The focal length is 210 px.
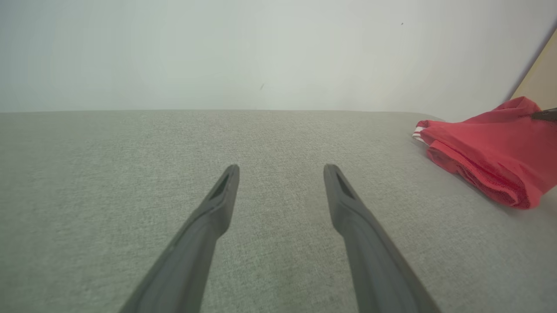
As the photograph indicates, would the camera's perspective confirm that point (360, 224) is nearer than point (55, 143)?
Yes

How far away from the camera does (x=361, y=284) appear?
6.4cm

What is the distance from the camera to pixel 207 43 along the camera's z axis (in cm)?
42.0

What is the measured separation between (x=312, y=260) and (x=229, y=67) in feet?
1.469

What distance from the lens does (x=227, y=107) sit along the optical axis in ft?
1.670

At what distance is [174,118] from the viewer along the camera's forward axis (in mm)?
286

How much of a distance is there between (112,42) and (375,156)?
482mm

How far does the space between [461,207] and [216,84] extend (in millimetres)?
478

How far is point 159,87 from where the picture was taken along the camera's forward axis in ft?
1.409

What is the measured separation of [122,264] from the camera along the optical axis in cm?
11.7

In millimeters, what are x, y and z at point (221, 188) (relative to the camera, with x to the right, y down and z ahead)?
(-24, 10, 89)

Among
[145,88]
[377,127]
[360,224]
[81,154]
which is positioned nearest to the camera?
[360,224]

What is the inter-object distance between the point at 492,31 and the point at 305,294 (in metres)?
1.081

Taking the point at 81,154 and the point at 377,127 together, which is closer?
the point at 81,154

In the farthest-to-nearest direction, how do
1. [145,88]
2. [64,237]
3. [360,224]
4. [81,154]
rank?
[145,88], [81,154], [64,237], [360,224]

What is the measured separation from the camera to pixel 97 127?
23.3 cm

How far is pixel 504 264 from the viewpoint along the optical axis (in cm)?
16.8

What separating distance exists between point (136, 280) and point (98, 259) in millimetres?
28

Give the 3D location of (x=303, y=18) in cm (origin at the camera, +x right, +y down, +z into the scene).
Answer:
(5.6, -32.9, 46.3)

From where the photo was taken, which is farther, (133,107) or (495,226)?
(133,107)

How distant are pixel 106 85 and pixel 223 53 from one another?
23.5cm

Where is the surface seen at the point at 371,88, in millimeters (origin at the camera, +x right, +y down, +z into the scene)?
(285, -238, 640)

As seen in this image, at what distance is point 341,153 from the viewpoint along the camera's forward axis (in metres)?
0.262
